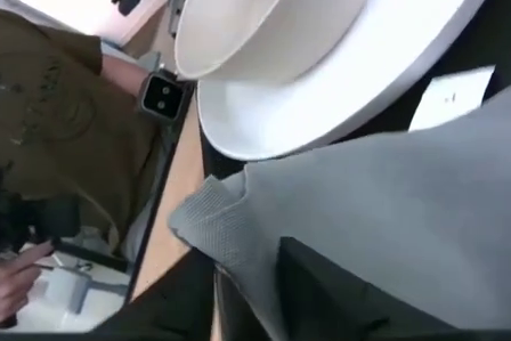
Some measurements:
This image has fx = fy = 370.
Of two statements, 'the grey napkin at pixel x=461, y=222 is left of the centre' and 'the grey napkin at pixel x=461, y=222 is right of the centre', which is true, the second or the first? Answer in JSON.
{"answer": "the second"}
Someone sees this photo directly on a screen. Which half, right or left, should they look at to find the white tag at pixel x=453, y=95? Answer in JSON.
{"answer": "right"}
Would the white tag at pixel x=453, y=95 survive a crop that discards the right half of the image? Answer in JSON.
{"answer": "no"}
